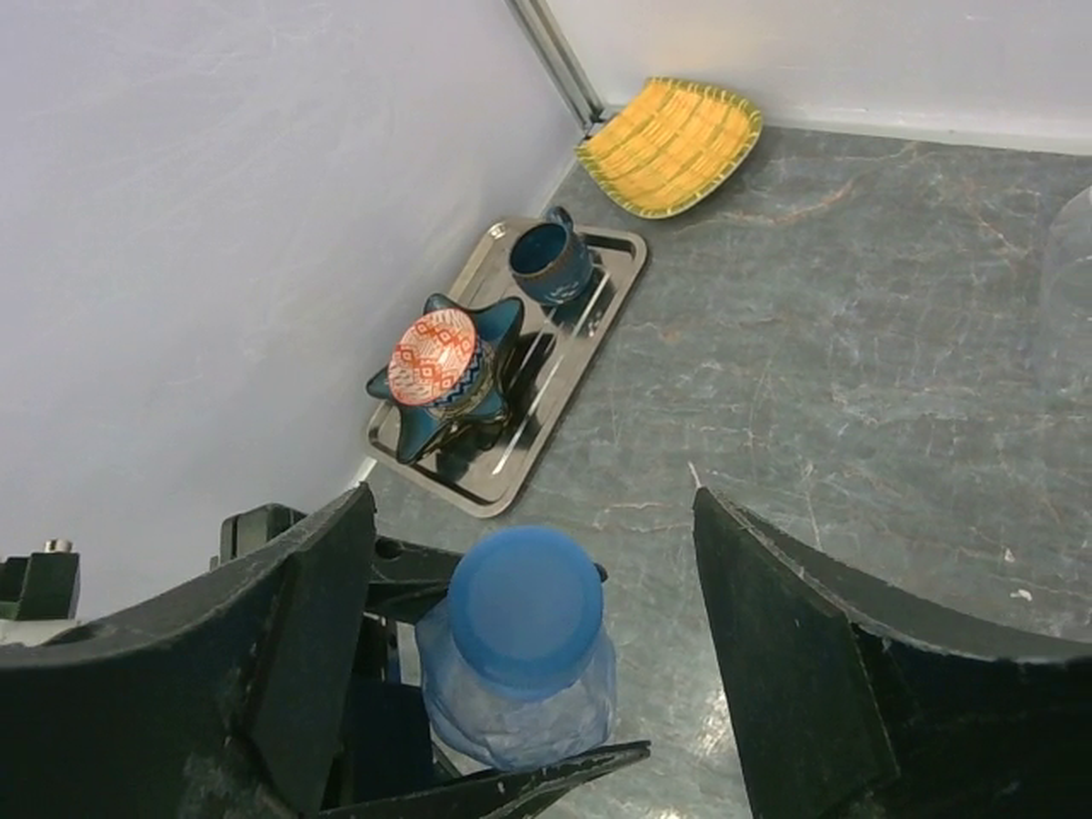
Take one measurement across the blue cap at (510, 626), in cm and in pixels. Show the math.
Actual size ≈ 3.5 cm
Edge pixels: (471, 667), (585, 552)
Size in pixels = √((585 − 471)² + (667 − 552)²) = 162 px
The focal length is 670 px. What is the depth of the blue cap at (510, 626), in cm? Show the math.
Depth = focal length × actual size / size in pixels = 670 × 3.5 / 162 = 14.5 cm
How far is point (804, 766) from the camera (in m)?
0.088
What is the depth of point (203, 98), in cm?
59.7
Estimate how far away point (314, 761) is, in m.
0.108
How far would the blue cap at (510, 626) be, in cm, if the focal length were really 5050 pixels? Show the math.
Depth = focal length × actual size / size in pixels = 5050 × 3.5 / 162 = 109.1 cm
